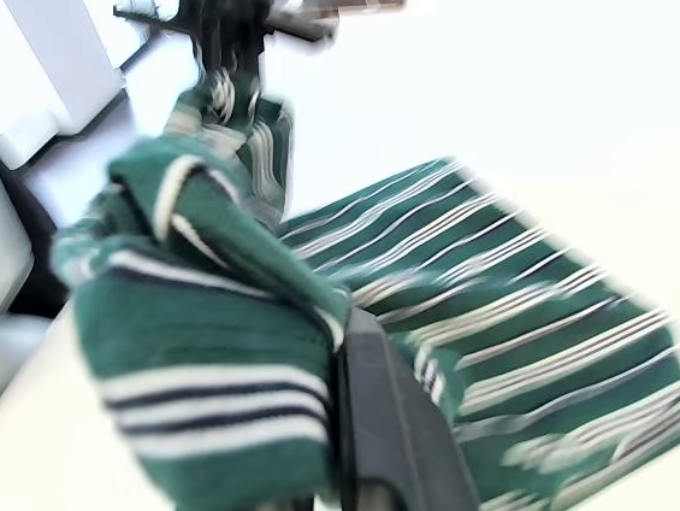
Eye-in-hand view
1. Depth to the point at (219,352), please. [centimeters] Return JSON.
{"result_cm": 6.2}
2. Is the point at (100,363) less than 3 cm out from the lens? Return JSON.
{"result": false}
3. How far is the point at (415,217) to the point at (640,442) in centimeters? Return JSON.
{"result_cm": 15.2}
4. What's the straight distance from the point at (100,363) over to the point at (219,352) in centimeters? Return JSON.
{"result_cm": 2.2}
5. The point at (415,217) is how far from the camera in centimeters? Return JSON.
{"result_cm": 23.3}
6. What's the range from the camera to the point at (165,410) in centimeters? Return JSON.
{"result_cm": 6.1}
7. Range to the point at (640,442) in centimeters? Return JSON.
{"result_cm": 14.0}
